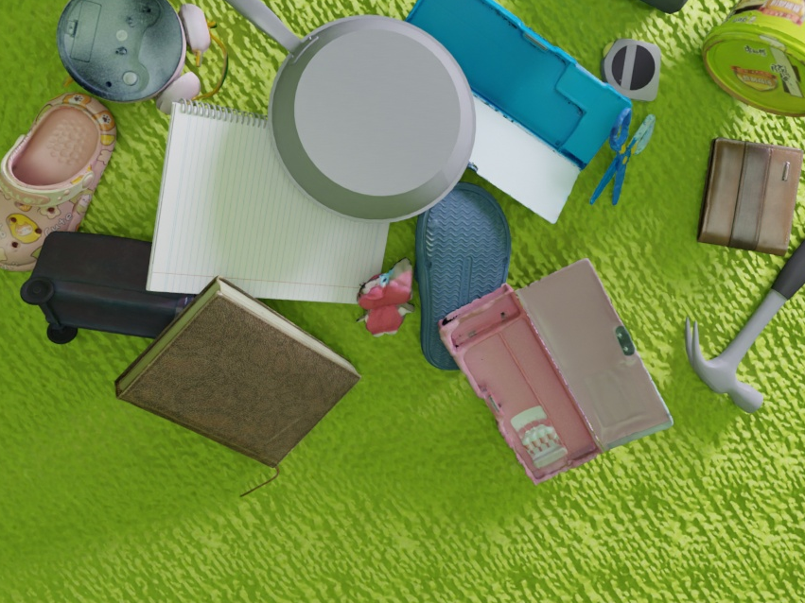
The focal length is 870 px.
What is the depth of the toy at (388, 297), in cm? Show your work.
Opposite edges: (396, 263), (396, 332)
Real size parallel to the image plane: about 7.4 cm
Apparent size = 332 - 263 = 69 px
Distance = focal length * real size / apparent size = 870 * 7.4 / 69 = 93.3 cm
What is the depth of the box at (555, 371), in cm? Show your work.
Opposite edges: (504, 284), (595, 457)
Real size parallel to the image plane: about 20.9 cm
Apparent size = sqrt((595 - 504)^2 + (457 - 284)^2) = 195 px
Distance = focal length * real size / apparent size = 870 * 20.9 / 195 = 93.2 cm
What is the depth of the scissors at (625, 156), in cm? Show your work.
Opposite edges: (654, 115), (611, 201)
Real size parallel to the image plane: about 10.2 cm
Apparent size = sqrt((654 - 611)^2 + (201 - 115)^2) = 96 px
Distance = focal length * real size / apparent size = 870 * 10.2 / 96 = 92.4 cm
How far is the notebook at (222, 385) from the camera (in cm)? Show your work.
Opposite edges: (161, 332), (309, 432)
Real size parallel to the image plane: about 18.0 cm
Apparent size = sqrt((309 - 161)^2 + (432 - 332)^2) = 179 px
Distance = focal length * real size / apparent size = 870 * 18.0 / 179 = 87.5 cm
